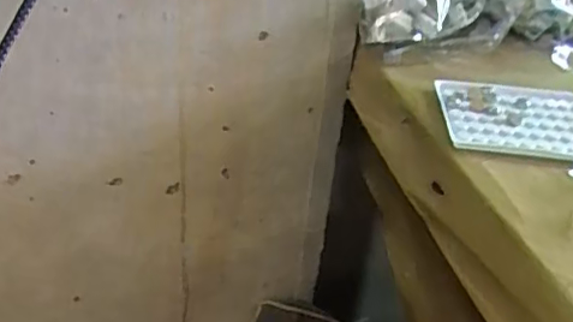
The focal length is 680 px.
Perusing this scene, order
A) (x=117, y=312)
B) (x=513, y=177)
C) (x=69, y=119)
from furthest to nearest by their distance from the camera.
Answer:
(x=117, y=312)
(x=69, y=119)
(x=513, y=177)

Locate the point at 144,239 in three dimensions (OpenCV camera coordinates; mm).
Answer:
(-142, 79, 674)

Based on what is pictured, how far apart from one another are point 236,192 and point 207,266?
9.8cm

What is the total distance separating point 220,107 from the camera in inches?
25.05

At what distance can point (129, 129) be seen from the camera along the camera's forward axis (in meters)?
0.593

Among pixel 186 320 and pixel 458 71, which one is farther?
pixel 186 320

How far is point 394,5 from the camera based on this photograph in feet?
2.124

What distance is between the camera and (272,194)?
709 millimetres

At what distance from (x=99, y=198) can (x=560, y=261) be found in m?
0.396

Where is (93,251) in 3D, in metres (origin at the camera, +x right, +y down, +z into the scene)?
(-0.191, 0.089, 0.660)

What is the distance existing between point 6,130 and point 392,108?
1.076ft

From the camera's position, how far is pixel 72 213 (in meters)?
0.621

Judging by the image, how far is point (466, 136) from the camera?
1.757 feet

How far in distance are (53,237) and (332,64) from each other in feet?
1.043

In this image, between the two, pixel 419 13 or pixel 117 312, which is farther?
pixel 117 312

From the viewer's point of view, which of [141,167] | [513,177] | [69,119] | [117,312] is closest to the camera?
[513,177]

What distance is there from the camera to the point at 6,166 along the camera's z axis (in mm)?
563

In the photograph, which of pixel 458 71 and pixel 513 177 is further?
pixel 458 71

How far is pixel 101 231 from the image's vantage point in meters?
0.646

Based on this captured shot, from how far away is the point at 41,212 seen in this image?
1.998ft

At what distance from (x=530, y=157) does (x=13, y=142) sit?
40.9 cm

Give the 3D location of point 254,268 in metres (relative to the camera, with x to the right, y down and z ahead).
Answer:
(-0.036, 0.120, 0.753)

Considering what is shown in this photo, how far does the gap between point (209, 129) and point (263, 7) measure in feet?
0.406
